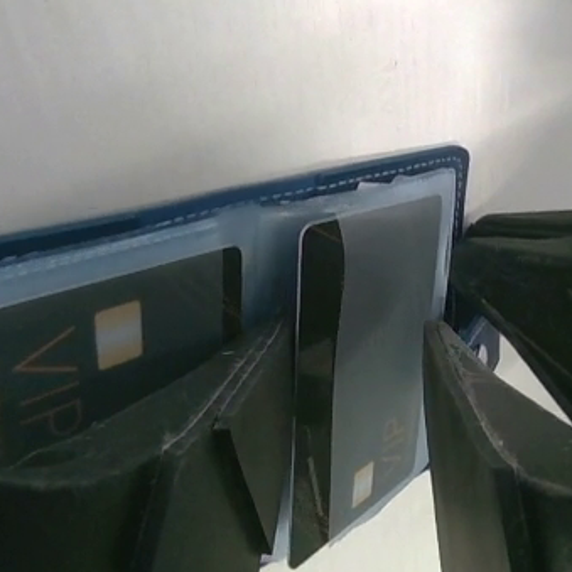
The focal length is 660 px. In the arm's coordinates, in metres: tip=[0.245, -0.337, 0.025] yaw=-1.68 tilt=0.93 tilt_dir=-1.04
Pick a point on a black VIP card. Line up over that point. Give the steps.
Black VIP card: pixel (48, 366)
Spot straight below the gripper: (329, 317)
Error right in the picture ≈ -0.062 m
Error up in the picture ≈ 0.014 m (measured parallel to the ground, though from here the point appears below the landing spot)
Picture right, in the arm's axes = (cos(yaw), sin(yaw)) = (cos(-1.68), sin(-1.68)) = (-0.109, -0.994)
Picture up, in the arm's axes = (-sin(yaw), cos(yaw)) = (0.994, -0.109)
Move = error right * picture right + error up * picture up = -0.062 * (-0.109, -0.994) + 0.014 * (0.994, -0.109) = (0.021, 0.060) m
New position = tip + move = (0.245, -0.337) + (0.021, 0.060) = (0.266, -0.277) m
Distance to move = sqrt(0.021^2 + 0.060^2) = 0.064 m
Lined up before moving (within 0.02 m)? 0.064 >= 0.02, so no
